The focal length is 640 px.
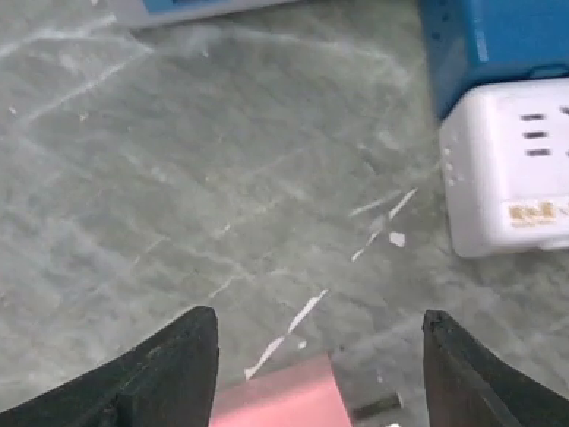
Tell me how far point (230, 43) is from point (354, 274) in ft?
0.370

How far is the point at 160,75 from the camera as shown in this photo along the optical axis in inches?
10.99

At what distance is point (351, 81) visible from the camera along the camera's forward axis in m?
0.277

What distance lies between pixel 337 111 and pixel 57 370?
0.527ft

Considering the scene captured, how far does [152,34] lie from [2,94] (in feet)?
0.222

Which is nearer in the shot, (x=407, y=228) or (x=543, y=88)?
(x=543, y=88)

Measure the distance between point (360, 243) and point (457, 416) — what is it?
0.178 meters

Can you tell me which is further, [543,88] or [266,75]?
[266,75]

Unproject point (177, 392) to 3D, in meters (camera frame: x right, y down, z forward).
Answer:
(-0.018, 0.031, 0.111)

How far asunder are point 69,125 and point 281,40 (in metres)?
0.097

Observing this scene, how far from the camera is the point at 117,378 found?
100 millimetres

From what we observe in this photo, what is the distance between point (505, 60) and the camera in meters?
0.209

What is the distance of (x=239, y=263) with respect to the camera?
272mm

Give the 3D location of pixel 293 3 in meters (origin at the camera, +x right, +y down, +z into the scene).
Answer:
(0.004, -0.091, 0.281)

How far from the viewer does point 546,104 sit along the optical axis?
0.216 meters

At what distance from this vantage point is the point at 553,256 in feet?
0.885

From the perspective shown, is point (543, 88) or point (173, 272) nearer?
point (543, 88)

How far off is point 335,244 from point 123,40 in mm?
126

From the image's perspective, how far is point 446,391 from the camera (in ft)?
0.337

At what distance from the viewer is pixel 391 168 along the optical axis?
27.4cm

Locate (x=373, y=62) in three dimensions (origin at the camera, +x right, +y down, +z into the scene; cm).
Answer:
(3.9, -6.6, 27.8)
